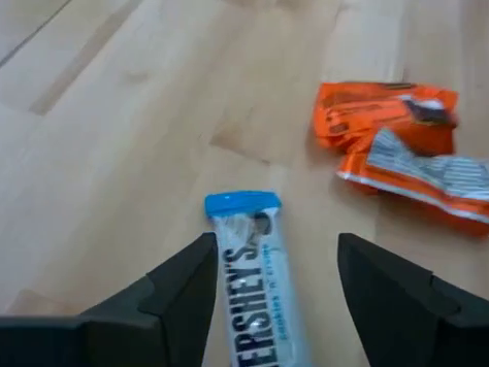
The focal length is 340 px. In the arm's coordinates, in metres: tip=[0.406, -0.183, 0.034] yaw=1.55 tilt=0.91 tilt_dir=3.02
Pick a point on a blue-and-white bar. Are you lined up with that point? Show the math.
Blue-and-white bar: at (256, 278)
Going straight down, the gripper lands at: (266, 271)
Offset right in the image ≈ -0.004 m
Offset up in the image ≈ -0.002 m
Image right, in the arm's axes = (cos(yaw), sin(yaw)) = (cos(1.55), sin(1.55)) = (0.021, 1.000)
Image up, in the arm's axes = (-sin(yaw), cos(yaw)) = (-1.000, 0.021)
Move = offset right · image right + offset up · image up = -0.004 · (0.021, 1.000) + (-0.002) · (-1.000, 0.021) = (0.002, -0.004) m
New position = tip + move = (0.406, -0.183) + (0.002, -0.004) = (0.408, -0.187) m
Distance to move = √(0.002² + (-0.004)²) = 0.004 m
Lined up (within 0.02 m)? 0.004 < 0.02, so yes
